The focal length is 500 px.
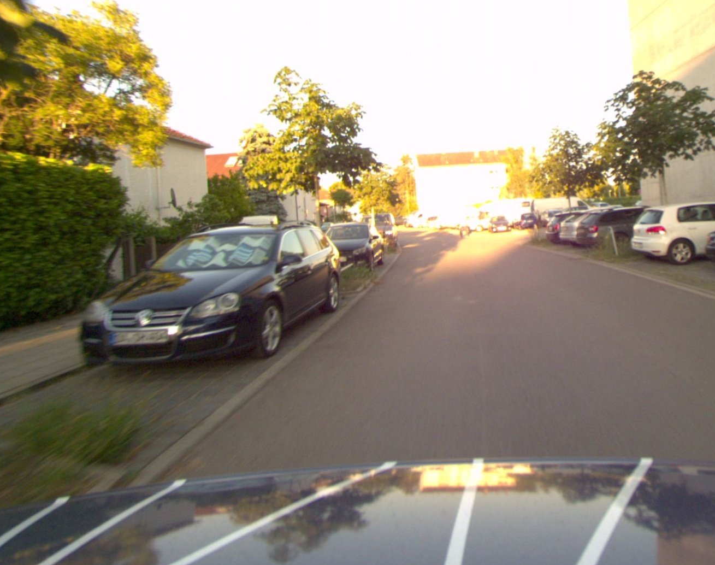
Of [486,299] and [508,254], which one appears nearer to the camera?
[486,299]

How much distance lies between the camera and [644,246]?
10.9m

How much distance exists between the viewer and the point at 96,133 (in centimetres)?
1071

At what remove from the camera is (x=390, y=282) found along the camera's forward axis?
12809mm

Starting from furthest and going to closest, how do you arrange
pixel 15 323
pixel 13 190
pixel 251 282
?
pixel 15 323
pixel 13 190
pixel 251 282

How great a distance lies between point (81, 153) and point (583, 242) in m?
14.0

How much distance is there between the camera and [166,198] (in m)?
23.8

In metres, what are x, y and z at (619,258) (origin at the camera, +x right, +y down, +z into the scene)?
(7.45, -0.57, 12.84)

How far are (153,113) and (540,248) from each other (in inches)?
589

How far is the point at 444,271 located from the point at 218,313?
9913mm

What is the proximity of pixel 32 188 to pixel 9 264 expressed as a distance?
1134 millimetres

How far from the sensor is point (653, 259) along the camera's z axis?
424 inches

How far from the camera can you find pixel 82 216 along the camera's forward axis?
31.6ft

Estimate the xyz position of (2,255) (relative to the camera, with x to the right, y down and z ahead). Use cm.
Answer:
(-464, -46, 825)

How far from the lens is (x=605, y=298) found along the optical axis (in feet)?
27.3

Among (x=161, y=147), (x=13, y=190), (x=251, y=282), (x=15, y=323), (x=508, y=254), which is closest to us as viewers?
(x=251, y=282)

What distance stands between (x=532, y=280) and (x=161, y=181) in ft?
58.1

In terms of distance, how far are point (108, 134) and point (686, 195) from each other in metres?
22.0

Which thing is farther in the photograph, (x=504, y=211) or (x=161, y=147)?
(x=504, y=211)

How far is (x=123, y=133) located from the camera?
1153 cm

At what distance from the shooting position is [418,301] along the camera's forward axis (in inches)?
382

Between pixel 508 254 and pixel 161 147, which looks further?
pixel 508 254

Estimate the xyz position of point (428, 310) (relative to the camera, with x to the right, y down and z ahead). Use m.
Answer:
(1.31, 0.48, 8.75)
